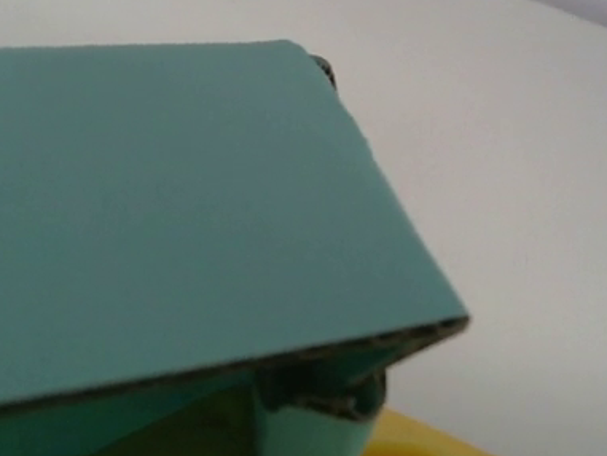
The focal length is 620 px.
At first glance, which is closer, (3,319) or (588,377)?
(3,319)

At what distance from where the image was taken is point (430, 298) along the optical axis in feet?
0.16

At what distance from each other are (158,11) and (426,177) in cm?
17.3

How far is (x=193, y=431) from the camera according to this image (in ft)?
0.23

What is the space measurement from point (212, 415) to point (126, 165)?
3.3 cm

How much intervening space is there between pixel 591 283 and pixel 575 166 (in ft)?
0.30

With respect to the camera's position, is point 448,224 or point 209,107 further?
point 448,224

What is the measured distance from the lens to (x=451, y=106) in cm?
39.6

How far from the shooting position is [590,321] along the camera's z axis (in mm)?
354

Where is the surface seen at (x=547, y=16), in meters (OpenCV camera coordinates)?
(0.201, -0.175, 0.510)

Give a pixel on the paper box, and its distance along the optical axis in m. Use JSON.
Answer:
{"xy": [48, 219], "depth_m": 0.048}

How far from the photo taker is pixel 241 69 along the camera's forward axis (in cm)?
6.5

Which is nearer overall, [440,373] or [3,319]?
[3,319]

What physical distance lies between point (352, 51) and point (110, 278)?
35.6 centimetres

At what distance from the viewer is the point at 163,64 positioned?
0.208ft

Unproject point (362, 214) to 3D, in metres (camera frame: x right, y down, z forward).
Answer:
(0.005, -0.001, 0.055)

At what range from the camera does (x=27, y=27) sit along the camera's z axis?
0.930 ft

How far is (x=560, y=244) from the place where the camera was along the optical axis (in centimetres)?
37.5
